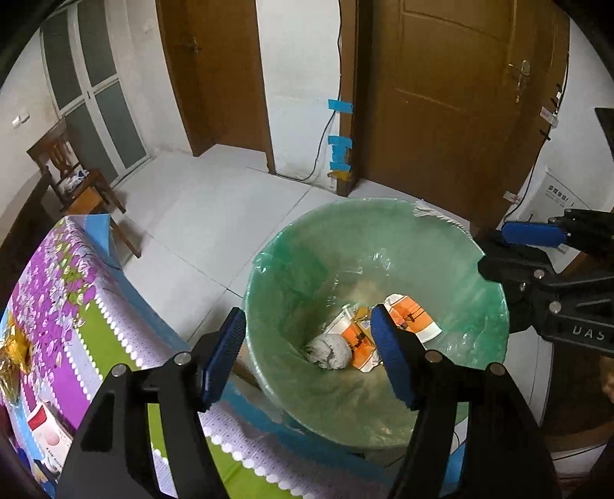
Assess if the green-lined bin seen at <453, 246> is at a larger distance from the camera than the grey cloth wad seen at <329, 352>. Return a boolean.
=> false
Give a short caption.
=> Robot grippers near a lined bin
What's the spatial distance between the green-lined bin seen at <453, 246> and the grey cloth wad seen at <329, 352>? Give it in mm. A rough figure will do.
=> 194 mm
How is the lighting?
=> Bright and fairly even
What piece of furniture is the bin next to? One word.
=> Table
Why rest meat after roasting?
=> Resting lets the juices settle back into the meat, so less runs out when it is cut.
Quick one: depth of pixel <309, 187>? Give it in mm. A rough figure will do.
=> 1402 mm
